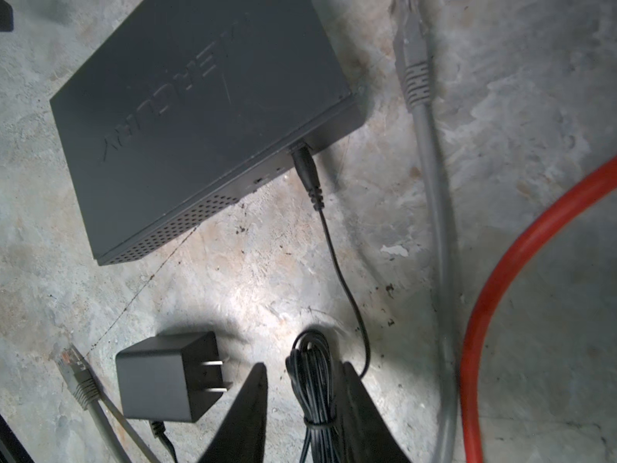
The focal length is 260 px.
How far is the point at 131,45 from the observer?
130 millimetres

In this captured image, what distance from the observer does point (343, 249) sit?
12.5 cm

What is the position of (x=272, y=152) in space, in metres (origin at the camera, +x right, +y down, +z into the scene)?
(-0.015, -0.031, 0.108)

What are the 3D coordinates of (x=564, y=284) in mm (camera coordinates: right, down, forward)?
(95, 18, 100)

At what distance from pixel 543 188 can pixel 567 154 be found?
0.044 ft

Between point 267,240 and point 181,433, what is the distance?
13.0cm

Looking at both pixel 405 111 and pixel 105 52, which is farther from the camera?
pixel 105 52

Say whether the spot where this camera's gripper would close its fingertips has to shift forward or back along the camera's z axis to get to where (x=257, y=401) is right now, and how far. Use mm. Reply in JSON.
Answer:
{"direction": "back", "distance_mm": 17}

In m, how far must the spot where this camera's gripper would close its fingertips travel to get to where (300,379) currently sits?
0.024

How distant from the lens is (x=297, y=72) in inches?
4.05

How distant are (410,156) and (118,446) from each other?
23.8cm

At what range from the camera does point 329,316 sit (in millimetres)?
128

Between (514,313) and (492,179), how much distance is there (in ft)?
0.164

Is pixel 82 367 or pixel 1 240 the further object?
pixel 1 240

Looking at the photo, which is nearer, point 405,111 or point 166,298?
point 405,111

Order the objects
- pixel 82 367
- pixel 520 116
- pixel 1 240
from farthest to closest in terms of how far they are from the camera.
pixel 1 240
pixel 82 367
pixel 520 116

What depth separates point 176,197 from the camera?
124mm

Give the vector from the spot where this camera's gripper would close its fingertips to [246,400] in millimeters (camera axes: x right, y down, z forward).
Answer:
(-14, -3, -19)

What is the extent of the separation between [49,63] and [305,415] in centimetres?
28.7

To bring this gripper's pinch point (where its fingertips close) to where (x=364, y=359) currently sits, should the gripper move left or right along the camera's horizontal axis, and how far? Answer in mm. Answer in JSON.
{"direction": "right", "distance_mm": 30}

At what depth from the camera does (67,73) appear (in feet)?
0.605

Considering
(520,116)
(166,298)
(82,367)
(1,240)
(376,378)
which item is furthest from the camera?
(1,240)

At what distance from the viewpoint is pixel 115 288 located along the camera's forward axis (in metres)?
0.175

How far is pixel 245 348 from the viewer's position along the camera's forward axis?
0.471 ft

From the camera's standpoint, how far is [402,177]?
0.380ft

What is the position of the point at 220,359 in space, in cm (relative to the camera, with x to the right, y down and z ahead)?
(-5.0, 6.9, 14.9)

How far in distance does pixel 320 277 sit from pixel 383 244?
1.32 inches
